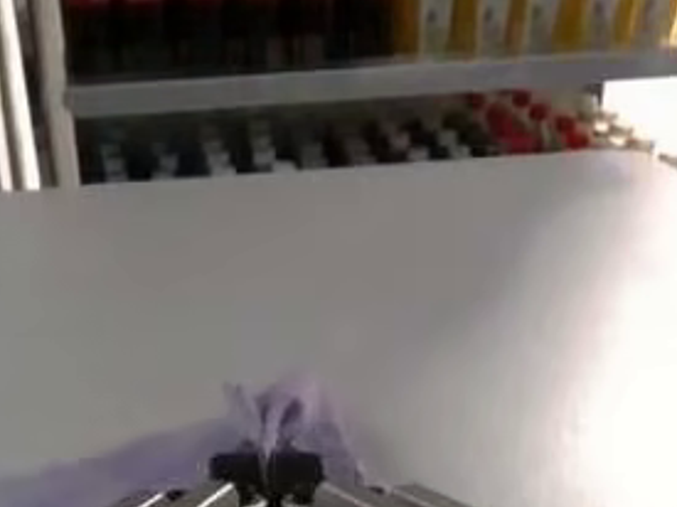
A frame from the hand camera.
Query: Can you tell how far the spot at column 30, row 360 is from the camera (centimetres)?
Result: Around 34.3 centimetres.
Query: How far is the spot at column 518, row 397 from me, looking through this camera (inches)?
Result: It's roughly 13.3 inches from the lens.
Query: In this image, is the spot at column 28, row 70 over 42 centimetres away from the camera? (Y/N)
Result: Y
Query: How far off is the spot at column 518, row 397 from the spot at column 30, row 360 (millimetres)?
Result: roughly 206 millimetres
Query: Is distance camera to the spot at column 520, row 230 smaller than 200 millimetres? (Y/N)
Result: N
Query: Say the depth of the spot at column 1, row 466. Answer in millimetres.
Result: Depth: 282 millimetres.
